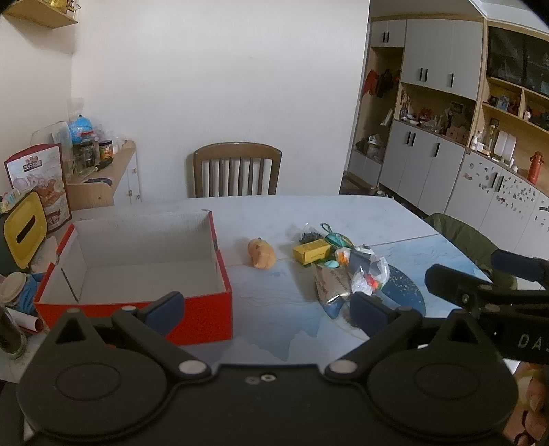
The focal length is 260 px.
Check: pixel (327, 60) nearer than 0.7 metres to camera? Nope.
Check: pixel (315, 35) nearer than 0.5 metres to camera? Nope.
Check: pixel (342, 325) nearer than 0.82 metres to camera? Yep.
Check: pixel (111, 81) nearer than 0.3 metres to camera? Nope.
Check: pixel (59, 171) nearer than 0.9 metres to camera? Yep.
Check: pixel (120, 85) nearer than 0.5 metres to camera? Nope.
